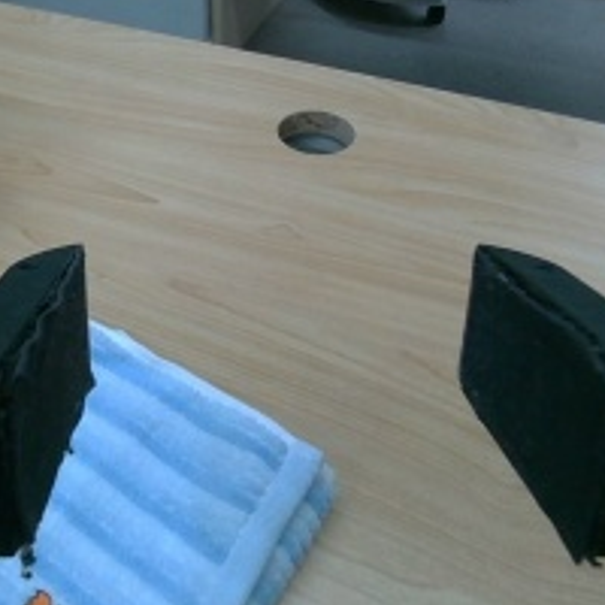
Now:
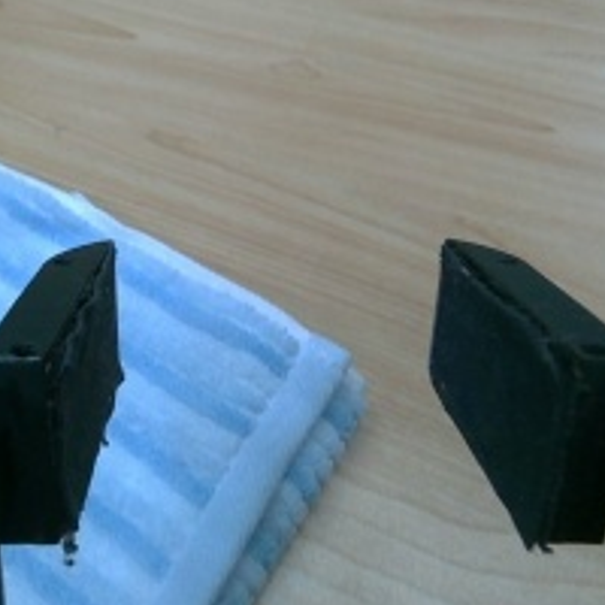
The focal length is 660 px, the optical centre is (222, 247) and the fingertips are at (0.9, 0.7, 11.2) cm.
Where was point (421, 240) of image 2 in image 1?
[378, 369]
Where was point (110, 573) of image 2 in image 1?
out of view
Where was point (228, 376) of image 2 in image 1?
[237, 470]
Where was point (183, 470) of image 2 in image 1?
[206, 538]
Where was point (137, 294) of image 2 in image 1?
[169, 409]
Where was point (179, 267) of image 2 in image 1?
[200, 389]
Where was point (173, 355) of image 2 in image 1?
[198, 455]
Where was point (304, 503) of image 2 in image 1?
[292, 564]
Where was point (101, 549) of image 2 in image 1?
[147, 596]
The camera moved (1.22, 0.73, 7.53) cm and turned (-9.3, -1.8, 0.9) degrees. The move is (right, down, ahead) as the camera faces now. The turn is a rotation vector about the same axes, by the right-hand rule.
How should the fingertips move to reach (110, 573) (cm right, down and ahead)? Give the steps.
Match in image 1: out of view, so can't triangulate
Estimated depth ~ 14.7 cm
Right of the camera = (x - centre x) * depth / focal length = (110 - 222) * 14.7 / 660 = -2.5 cm
Down from the camera = (y - centre y) * depth / focal length = (573 - 247) * 14.7 / 660 = 7.3 cm
Offset = (right, down, depth) - fingertips = (-2.5, 7.3, 14.7) - (0.9, 0.7, 11.2) = (-3.4, 6.6, 3.5) cm
Between the fingers? no
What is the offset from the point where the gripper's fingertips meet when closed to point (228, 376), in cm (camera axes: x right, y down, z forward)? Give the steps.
Match in image 1: (237, 470)
Lens distortion: small
Without the rotation = (237, 470) rotated by (9.3, 1.8, -0.9) degrees = (259, 356)
Shift in x = 259 - 228 = 31 px
Pixels from centre = 259 - 222 = 37 px
Depth = (focal length * move right - pixels from centre * move ahead) / shift = (660 * 1.22 - 37 * 7.53) / 31 = (805.2 - 278.61) / 31 = 526.59 / 31 = 17.0 cm
Right of the camera = (x - centre x) * depth / focal length = (228 - 222) * 17.0 / 660 = 0.2 cm
Down from the camera = (y - centre y) * depth / focal length = (376 - 247) * 17.0 / 660 = 3.3 cm
Offset = (right, down, depth) - fingertips = (0.2, 3.3, 17.0) - (0.9, 0.7, 11.2) = (-0.7, 2.6, 5.8) cm
Between the fingers? no
